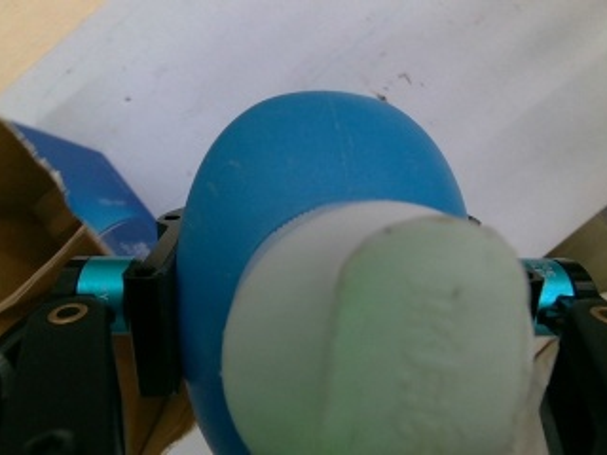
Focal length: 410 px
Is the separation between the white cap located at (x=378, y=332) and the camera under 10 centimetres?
Yes.

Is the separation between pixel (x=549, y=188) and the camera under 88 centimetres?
Yes.

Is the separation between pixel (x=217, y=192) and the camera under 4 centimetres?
No.

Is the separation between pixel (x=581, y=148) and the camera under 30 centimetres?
No.

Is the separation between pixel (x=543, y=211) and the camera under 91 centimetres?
Yes.

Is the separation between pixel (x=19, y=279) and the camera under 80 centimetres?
Yes.

